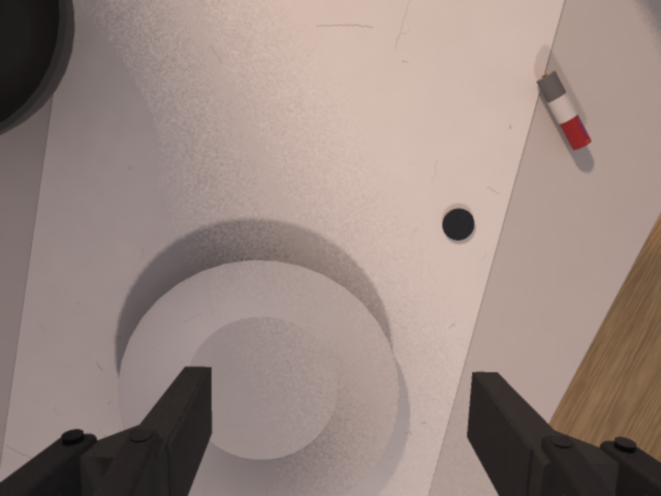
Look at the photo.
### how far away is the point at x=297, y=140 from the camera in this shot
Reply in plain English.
It's 27cm away.

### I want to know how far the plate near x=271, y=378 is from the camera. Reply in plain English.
The camera is 29cm from the plate near x=271, y=378.

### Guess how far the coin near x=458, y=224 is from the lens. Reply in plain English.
The coin near x=458, y=224 sits about 28cm away.

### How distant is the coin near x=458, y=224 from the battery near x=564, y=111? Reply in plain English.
About 8cm.

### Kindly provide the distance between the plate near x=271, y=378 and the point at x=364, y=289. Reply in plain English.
~7cm

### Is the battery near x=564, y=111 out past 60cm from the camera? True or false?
False.

